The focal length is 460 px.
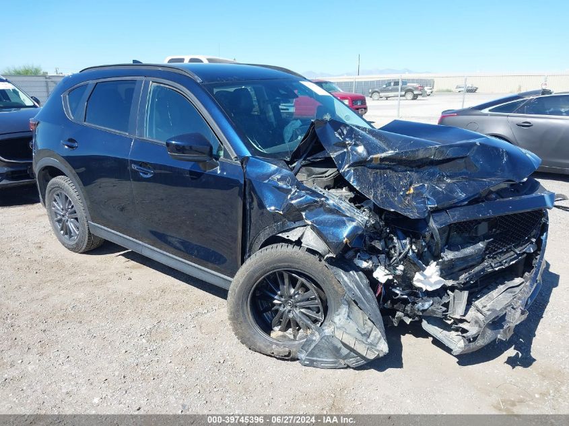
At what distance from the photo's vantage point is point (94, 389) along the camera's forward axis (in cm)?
301

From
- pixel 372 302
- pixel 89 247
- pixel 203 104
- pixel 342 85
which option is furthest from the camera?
pixel 342 85

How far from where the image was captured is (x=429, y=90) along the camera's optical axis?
41.1m

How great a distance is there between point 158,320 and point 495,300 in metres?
2.59

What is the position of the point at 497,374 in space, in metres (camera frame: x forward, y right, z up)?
(3.11, 1.43, -1.08)

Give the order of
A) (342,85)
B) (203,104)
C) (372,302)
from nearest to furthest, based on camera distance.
(372,302)
(203,104)
(342,85)

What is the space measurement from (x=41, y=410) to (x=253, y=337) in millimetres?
1386

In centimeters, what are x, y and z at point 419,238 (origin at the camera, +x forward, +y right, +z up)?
(290, 85, -16)

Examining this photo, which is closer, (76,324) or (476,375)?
(476,375)

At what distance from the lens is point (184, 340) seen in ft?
11.6

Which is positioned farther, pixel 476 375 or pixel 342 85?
pixel 342 85

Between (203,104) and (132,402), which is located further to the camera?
(203,104)

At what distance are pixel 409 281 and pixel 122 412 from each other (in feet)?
6.37

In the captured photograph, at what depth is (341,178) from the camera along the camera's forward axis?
334 cm

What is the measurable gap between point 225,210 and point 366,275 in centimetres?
110

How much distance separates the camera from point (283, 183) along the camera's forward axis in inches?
121

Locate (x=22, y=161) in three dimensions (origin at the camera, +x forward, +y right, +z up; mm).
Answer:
(7051, -3988, 789)

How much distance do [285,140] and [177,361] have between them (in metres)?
1.83

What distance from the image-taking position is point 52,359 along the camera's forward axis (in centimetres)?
334

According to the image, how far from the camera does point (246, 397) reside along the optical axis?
292cm

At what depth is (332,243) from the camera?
9.23 feet

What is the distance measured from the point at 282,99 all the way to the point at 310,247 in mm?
1619

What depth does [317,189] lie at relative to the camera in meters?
3.11
